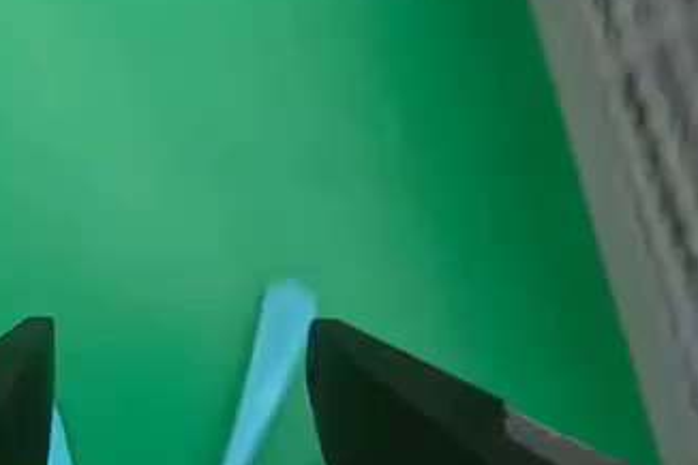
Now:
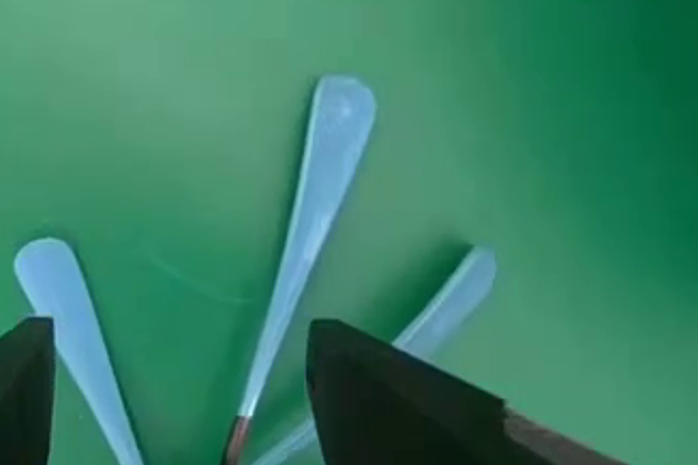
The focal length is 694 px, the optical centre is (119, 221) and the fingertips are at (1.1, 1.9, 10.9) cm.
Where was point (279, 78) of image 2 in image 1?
[239, 269]
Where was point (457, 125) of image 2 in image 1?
[383, 322]
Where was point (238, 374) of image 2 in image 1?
out of view
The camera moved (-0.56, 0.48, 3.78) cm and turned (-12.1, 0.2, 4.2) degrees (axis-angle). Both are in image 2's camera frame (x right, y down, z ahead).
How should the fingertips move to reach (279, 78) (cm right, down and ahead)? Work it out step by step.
In image 1: (239, 269)
Lens distortion: small
Without the rotation = (239, 269) rotated by (12.1, -0.2, -4.2) degrees = (235, 113)
Disparity in x = 235 - 279 = -44 px
Pixels from centre = 235 - 119 = 116 px
Depth = (focal length * move right - pixels from centre * move ahead) / disparity = (694 * (-0.56) - 116 * 3.78) / (-44) = (-388.64 - 438.48) / (-44) = -827.12 / (-44) = 18.8 cm
Right of the camera = (x - centre x) * depth / focal length = (279 - 119) * 18.8 / 694 = 4.3 cm
Down from the camera = (y - centre y) * depth / focal length = (78 - 221) * 18.8 / 694 = -3.9 cm
From the fingertips = (right, down, depth) - fingertips = (4.3, -3.9, 18.8) - (1.1, 1.9, 10.9) = (3.2, -5.8, 7.9) cm
Is that point where the fingertips would close? no
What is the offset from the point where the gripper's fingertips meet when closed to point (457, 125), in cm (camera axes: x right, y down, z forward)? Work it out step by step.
In image 1: (383, 322)
Lens distortion: small
Without the rotation = (383, 322) rotated by (12.1, -0.2, -4.2) degrees = (380, 155)
Disparity in x = 380 - 457 = -77 px
Pixels from centre = 380 - 119 = 261 px
Depth = (focal length * move right - pixels from centre * move ahead) / disparity = (694 * (-0.56) - 261 * 3.78) / (-77) = (-388.64 - 986.58) / (-77) = -1375.22 / (-77) = 17.9 cm
Right of the camera = (x - centre x) * depth / focal length = (457 - 119) * 17.9 / 694 = 8.7 cm
Down from the camera = (y - centre y) * depth / focal length = (125 - 221) * 17.9 / 694 = -2.5 cm
From the fingertips = (right, down, depth) - fingertips = (8.7, -2.5, 17.9) - (1.1, 1.9, 10.9) = (7.6, -4.4, 7.0) cm
Is that point where the fingertips would close? no
